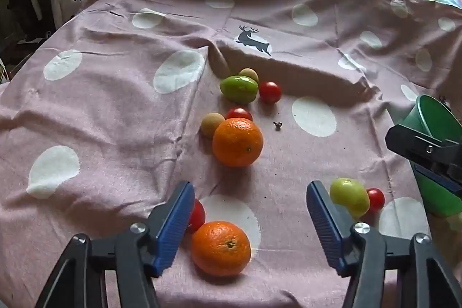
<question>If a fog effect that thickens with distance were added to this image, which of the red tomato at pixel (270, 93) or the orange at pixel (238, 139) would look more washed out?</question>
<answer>the red tomato</answer>
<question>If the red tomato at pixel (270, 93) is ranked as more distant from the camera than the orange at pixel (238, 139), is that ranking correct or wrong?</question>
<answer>correct</answer>
